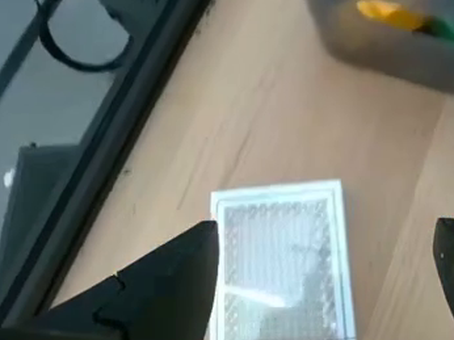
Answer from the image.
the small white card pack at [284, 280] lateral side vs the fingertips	Left.
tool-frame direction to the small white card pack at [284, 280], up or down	Down.
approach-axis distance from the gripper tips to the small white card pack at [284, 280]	7 cm.
